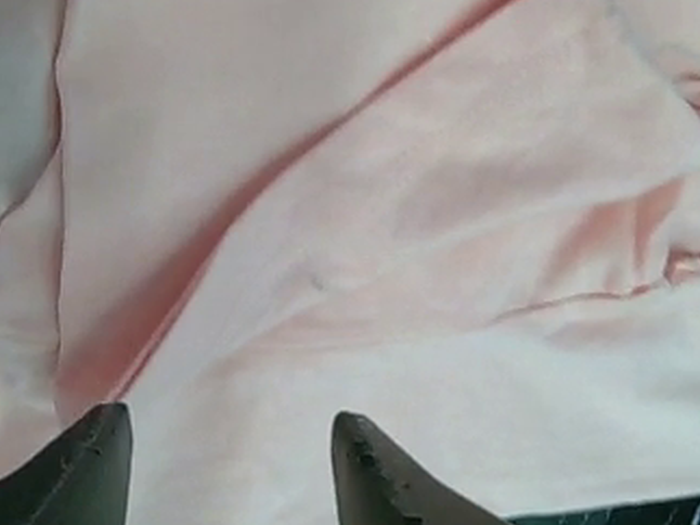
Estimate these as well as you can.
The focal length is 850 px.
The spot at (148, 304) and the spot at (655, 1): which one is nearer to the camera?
spot at (148, 304)
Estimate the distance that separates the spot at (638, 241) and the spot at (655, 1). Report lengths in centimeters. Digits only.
8.4
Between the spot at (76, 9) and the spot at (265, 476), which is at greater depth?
spot at (265, 476)
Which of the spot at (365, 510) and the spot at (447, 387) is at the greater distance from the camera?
spot at (447, 387)
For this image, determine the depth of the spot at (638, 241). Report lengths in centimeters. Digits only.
31.6
